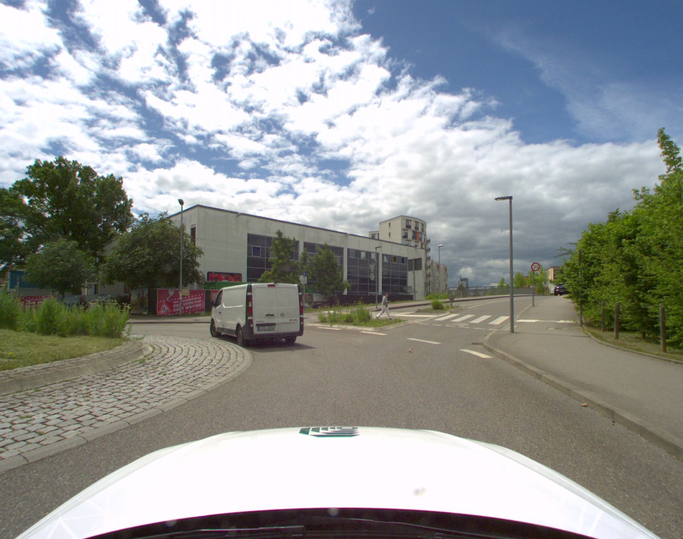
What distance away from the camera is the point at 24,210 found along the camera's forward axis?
3439 centimetres

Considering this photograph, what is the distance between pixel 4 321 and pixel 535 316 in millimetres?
22319

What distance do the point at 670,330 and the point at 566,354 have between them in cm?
331

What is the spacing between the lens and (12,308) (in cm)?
962

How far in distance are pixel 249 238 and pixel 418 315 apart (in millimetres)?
22484

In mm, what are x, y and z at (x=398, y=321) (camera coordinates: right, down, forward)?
(2762, 2584, 17742)

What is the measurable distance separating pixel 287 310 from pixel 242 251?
1124 inches

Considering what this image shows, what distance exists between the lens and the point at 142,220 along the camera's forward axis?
2601 cm

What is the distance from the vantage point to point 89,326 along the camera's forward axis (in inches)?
411

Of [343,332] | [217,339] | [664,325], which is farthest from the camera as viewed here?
[343,332]

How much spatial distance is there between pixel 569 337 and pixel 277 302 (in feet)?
29.7

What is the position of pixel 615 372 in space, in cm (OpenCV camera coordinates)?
(476, 179, 643)

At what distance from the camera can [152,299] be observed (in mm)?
24937

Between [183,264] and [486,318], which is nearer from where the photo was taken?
[486,318]

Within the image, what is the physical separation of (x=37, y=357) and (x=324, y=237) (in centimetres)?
4090

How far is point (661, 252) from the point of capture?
909 cm

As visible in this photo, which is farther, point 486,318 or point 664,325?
point 486,318

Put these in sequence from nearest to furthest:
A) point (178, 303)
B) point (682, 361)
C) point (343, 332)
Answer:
point (682, 361)
point (343, 332)
point (178, 303)

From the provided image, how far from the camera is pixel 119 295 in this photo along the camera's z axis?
39.8m

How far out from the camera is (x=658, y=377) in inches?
238

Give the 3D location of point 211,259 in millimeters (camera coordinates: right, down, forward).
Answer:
(-12973, -932, 34880)

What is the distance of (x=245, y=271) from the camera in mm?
37637

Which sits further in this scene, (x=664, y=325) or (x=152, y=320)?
(x=152, y=320)
